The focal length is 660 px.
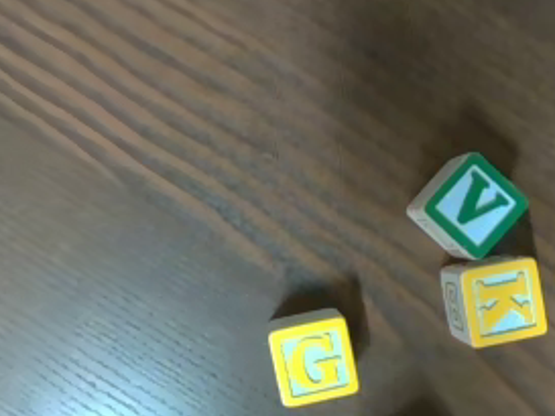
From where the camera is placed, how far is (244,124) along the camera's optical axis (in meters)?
0.28

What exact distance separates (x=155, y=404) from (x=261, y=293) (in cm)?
6.6

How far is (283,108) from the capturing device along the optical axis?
280 mm

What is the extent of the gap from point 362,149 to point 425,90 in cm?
3.6

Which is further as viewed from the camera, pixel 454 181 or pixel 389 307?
pixel 389 307

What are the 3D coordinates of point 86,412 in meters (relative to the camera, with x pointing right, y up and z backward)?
(-0.081, -0.087, -0.274)

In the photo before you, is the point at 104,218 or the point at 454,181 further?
the point at 104,218

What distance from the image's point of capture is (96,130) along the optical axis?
0.911 feet

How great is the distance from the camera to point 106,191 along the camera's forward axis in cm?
27.7

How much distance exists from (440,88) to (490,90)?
2.2cm

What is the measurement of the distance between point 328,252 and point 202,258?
0.174ft

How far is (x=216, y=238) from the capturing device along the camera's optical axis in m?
0.28

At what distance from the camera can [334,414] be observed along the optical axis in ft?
0.91

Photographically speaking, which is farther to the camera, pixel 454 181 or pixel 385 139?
pixel 385 139

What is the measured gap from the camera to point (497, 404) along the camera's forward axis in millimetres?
278

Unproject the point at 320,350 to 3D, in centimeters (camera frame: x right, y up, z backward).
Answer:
(1.6, -5.4, -24.7)

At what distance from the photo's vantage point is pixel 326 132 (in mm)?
280

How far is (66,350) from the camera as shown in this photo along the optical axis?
274 millimetres

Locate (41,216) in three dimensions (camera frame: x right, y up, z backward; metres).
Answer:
(-0.098, -0.004, -0.276)

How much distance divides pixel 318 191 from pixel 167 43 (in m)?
0.09

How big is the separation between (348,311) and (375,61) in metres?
0.10
